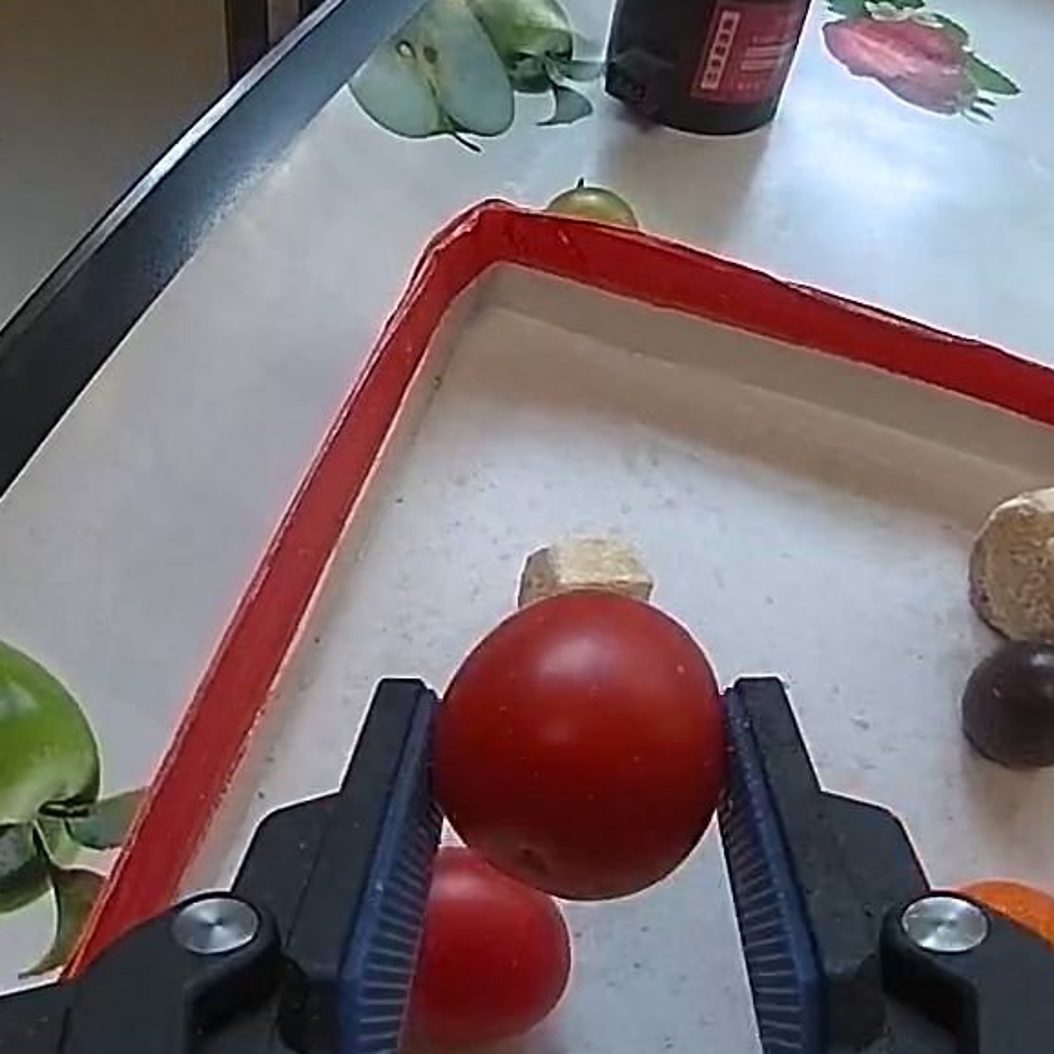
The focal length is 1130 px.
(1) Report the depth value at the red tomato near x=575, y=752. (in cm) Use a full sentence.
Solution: Seen from the camera, the red tomato near x=575, y=752 lies at a depth of 10.3 cm.
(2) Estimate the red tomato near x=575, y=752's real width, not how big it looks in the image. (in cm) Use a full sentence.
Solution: The physical width of the red tomato near x=575, y=752 comes out to 2.9 cm.
